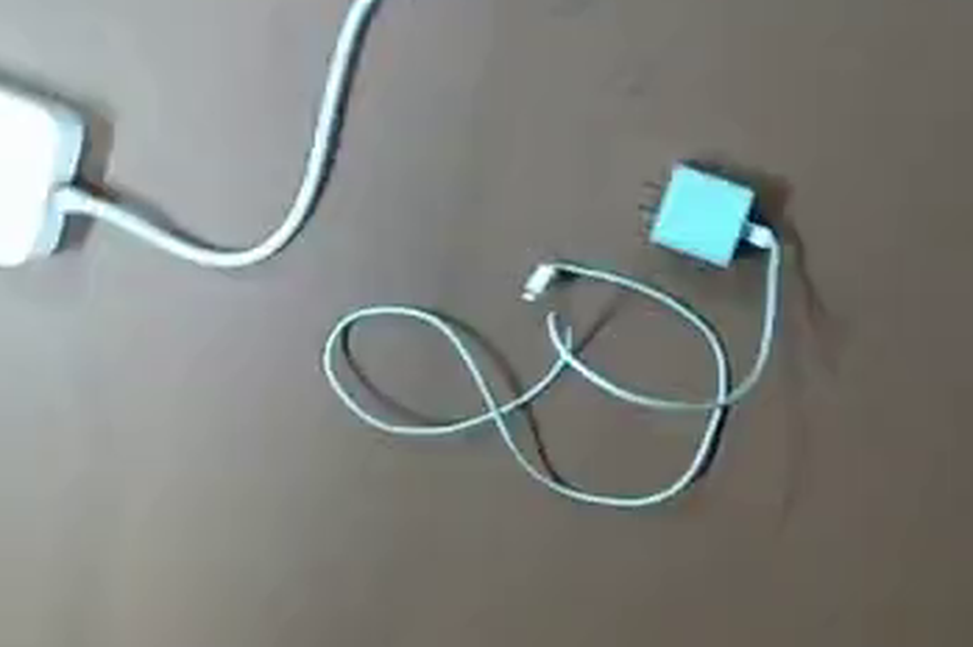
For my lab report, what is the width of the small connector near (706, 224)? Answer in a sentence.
Edge to edge, the small connector near (706, 224) spans 4.9 centimeters.

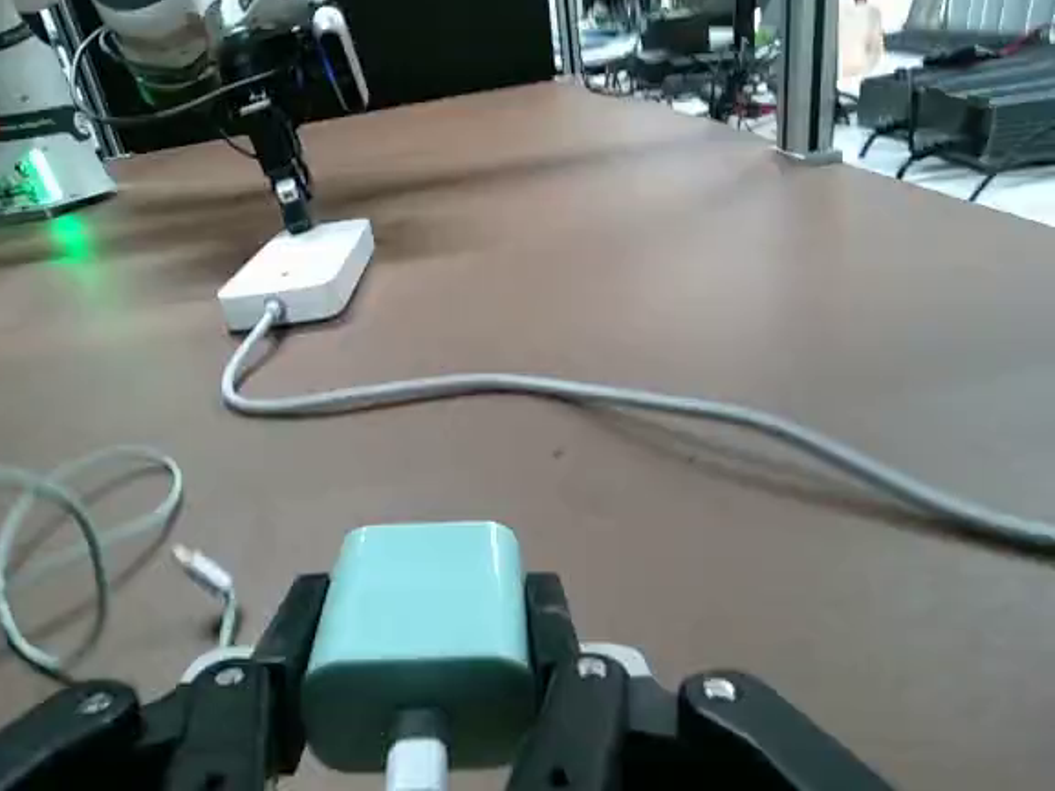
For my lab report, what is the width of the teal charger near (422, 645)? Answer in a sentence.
Edge to edge, the teal charger near (422, 645) spans 3.7 centimeters.

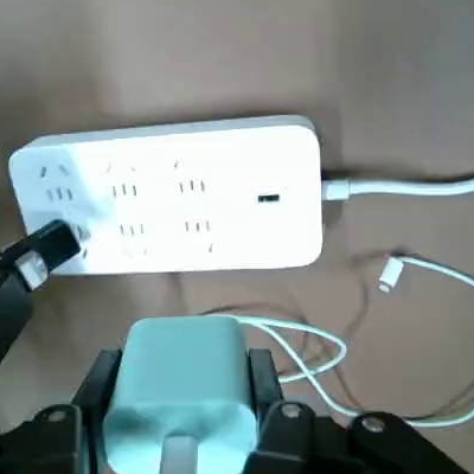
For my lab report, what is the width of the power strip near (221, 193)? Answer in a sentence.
Edge to edge, the power strip near (221, 193) spans 8.9 centimeters.

